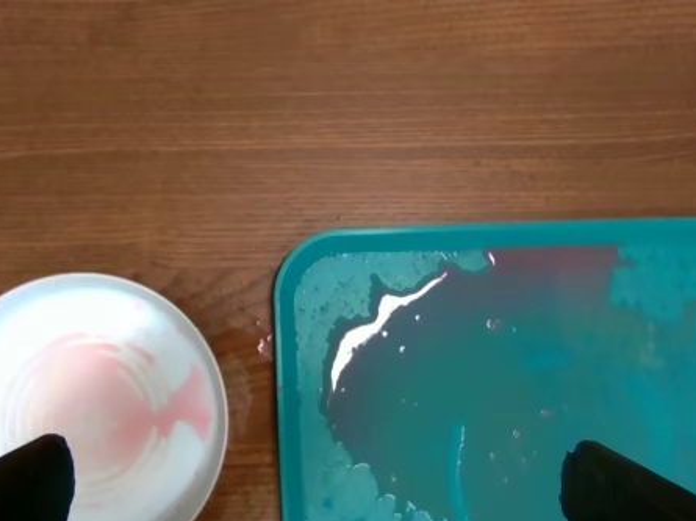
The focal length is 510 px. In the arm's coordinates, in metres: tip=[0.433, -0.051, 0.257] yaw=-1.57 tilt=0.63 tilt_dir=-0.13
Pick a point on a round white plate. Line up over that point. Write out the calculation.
Round white plate: at (78, 360)
Where the gripper would land: (281, 394)
Offset right in the picture ≈ -0.134 m
Offset up in the picture ≈ 0.021 m
Picture right, in the arm's axes = (cos(yaw), sin(yaw)) = (cos(-1.57), sin(-1.57)) = (0.001, -1.000)
Picture up, in the arm's axes = (-sin(yaw), cos(yaw)) = (1.000, 0.001)
Move = offset right · picture right + offset up · picture up = -0.134 · (0.001, -1.000) + 0.021 · (1.000, 0.001) = (0.021, 0.134) m
New position = tip + move = (0.433, -0.051) + (0.021, 0.134) = (0.454, 0.083) m
Length of the move = √(0.021² + 0.134²) = 0.136 m
Lined up to begin with (within 0.02 m)? 0.136 ≥ 0.02, so no
